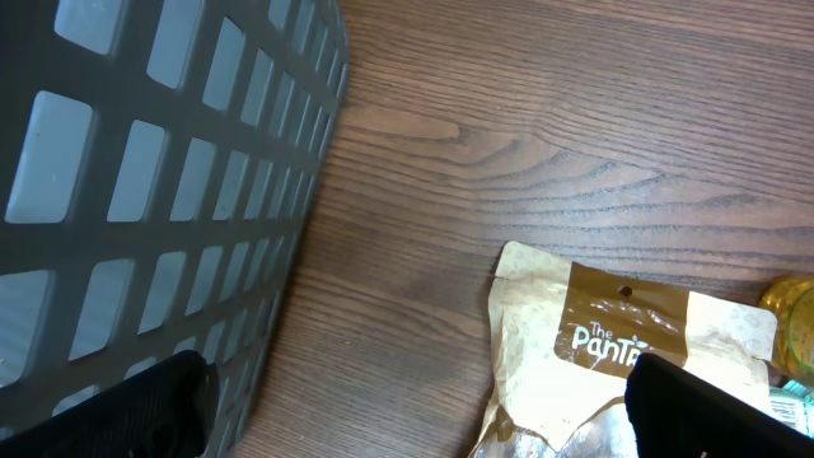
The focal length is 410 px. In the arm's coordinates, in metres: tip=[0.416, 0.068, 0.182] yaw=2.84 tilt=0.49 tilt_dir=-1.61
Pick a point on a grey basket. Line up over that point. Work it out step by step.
Grey basket: pixel (173, 96)
Spot straight below the gripper: (445, 285)
Gap right in the picture ≈ -0.067 m
Gap up in the picture ≈ 0.071 m
Picture right, in the arm's axes = (cos(yaw), sin(yaw)) = (cos(2.84), sin(2.84)) = (-0.955, 0.297)
Picture up, in the arm's axes = (-sin(yaw), cos(yaw)) = (-0.297, -0.955)
Move = gap right × picture right + gap up × picture up = -0.067 × (-0.955, 0.297) + 0.071 × (-0.297, -0.955) = (0.043, -0.088) m
New position = tip + move = (0.416, 0.068) + (0.043, -0.088) = (0.459, -0.020) m
Length of the move = √(0.043² + (-0.088)²) = 0.098 m
Already lined up (within 0.02 m)? 0.098 ≥ 0.02, so no
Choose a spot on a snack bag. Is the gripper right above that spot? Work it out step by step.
Snack bag: pixel (578, 317)
Spot straight below the gripper: (445, 285)
Gap right in the picture ≈ 0.078 m
Gap up in the picture ≈ -0.013 m
Picture right, in the arm's axes = (cos(yaw), sin(yaw)) = (cos(2.84), sin(2.84)) = (-0.955, 0.297)
Picture up, in the arm's axes = (-sin(yaw), cos(yaw)) = (-0.297, -0.955)
Move = gap right × picture right + gap up × picture up = 0.078 × (-0.955, 0.297) + (-0.013) × (-0.297, -0.955) = (-0.071, 0.036) m
New position = tip + move = (0.416, 0.068) + (-0.071, 0.036) = (0.345, 0.104) m
Length of the move = √((-0.071)² + 0.036²) = 0.080 m
Lined up (within 0.02 m)? 0.080 ≥ 0.02, so no
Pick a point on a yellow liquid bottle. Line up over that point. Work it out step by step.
Yellow liquid bottle: pixel (786, 299)
Spot straight below the gripper: (445, 285)
Gap right in the picture ≈ 0.193 m
Gap up in the picture ≈ -0.002 m
Picture right, in the arm's axes = (cos(yaw), sin(yaw)) = (cos(2.84), sin(2.84)) = (-0.955, 0.297)
Picture up, in the arm's axes = (-sin(yaw), cos(yaw)) = (-0.297, -0.955)
Move = gap right × picture right + gap up × picture up = 0.193 × (-0.955, 0.297) + (-0.002) × (-0.297, -0.955) = (-0.184, 0.059) m
New position = tip + move = (0.416, 0.068) + (-0.184, 0.059) = (0.232, 0.127) m
Length of the move = √((-0.184)² + 0.059²) = 0.193 m
Already lined up (within 0.02 m)? 0.193 ≥ 0.02, so no
